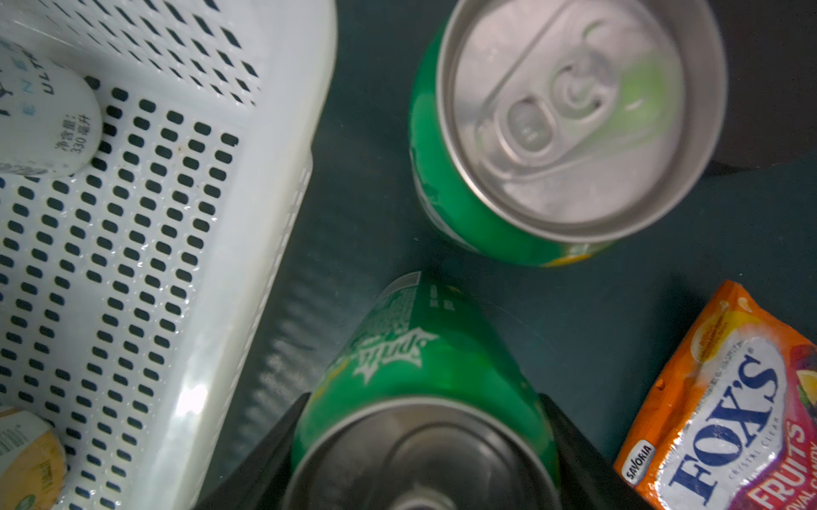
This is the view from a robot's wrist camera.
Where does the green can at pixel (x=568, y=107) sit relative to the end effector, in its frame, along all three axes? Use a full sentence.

Along the gripper's own axes, the green can at pixel (x=568, y=107) is offset from the fingertips by 3.0 cm to the right, 8.6 cm up and 0.2 cm forward.

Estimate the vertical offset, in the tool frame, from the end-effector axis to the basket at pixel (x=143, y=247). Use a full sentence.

Relative to where the jaws point in the wrist view, the basket is 1.6 cm up.

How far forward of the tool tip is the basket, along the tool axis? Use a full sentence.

The forward offset of the basket from the gripper's fingertips along the tool axis is 8.4 cm.

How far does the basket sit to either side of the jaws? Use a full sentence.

To be in line with the basket, the fingertips should slide 15.9 cm to the left.

